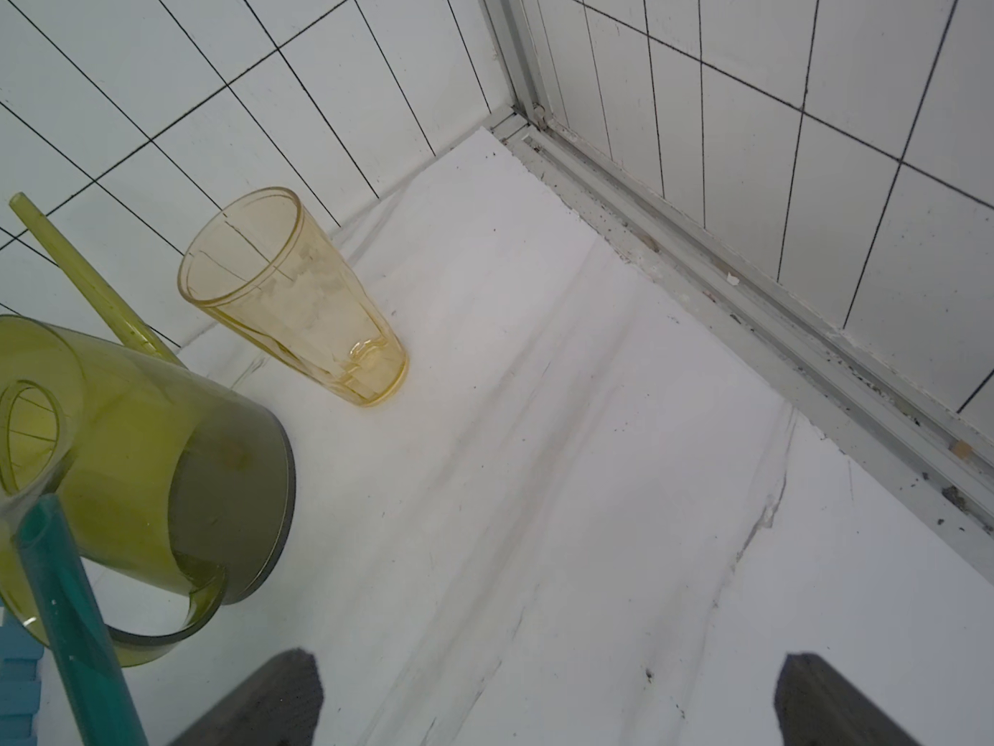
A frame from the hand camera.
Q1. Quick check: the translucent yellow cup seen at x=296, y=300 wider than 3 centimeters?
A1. Yep.

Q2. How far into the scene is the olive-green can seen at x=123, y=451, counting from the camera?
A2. Somewhere near 26.7 centimeters.

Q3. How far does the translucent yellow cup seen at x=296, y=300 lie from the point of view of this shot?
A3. Roughly 27.9 centimeters from the viewpoint.

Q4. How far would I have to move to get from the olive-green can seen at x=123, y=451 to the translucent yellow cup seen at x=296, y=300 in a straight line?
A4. That's roughly 12.1 centimeters.

